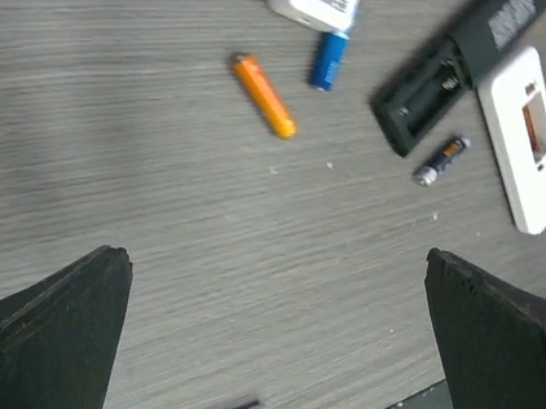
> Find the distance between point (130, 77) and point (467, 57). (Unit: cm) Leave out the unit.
18.7
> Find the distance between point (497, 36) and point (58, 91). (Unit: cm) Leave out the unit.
24.0
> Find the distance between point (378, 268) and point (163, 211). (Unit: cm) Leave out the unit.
14.0
